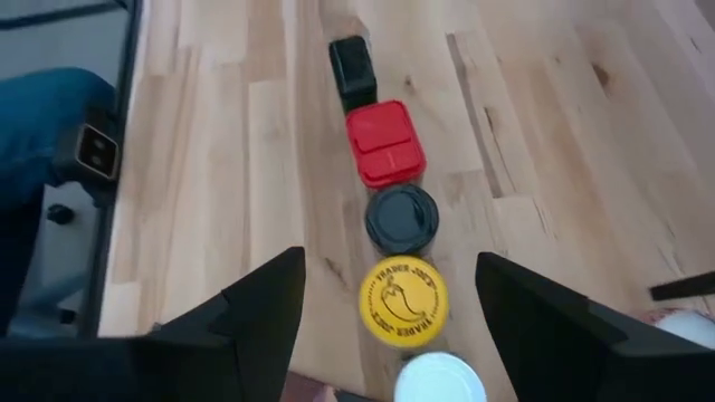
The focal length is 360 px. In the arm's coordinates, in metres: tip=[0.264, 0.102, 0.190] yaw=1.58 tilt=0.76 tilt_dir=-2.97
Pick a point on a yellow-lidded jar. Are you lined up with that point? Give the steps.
Yellow-lidded jar: pixel (403, 289)
Going straight down, the gripper lands at: (404, 302)
Gap right in the image ≈ 0.000 m
Gap up in the image ≈ 0.006 m
Image right, in the arm's axes = (cos(yaw), sin(yaw)) = (cos(1.58), sin(1.58)) = (-0.009, 1.000)
Image up, in the arm's axes = (-sin(yaw), cos(yaw)) = (-1.000, -0.009)
Move = gap right · image right + gap up · image up = 0.000 · (-0.009, 1.000) + 0.006 · (-1.000, -0.009) = (-0.006, 0.000) m
Goal = tip + move = (0.264, 0.102) + (-0.006, 0.000) = (0.258, 0.102) m
Distance to move = √((-0.006)² + 0.000²) = 0.006 m
Lined up (within 0.02 m)? 0.006 < 0.02, so yes
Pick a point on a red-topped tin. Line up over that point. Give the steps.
Red-topped tin: pixel (385, 145)
Going straight down, the gripper lands at: (404, 302)
Gap right in the image ≈ -0.009 m
Gap up in the image ≈ 0.112 m
Image right, in the arm's axes = (cos(yaw), sin(yaw)) = (cos(1.58), sin(1.58)) = (-0.009, 1.000)
Image up, in the arm's axes = (-sin(yaw), cos(yaw)) = (-1.000, -0.009)
Move = gap right · image right + gap up · image up = -0.009 · (-0.009, 1.000) + 0.112 · (-1.000, -0.009) = (-0.112, -0.010) m
Goal = tip + move = (0.264, 0.102) + (-0.112, -0.010) = (0.152, 0.092) m
Distance to move = √((-0.112)² + (-0.010)²) = 0.112 m
Lined up before moving (within 0.02 m)? 0.112 ≥ 0.02, so no
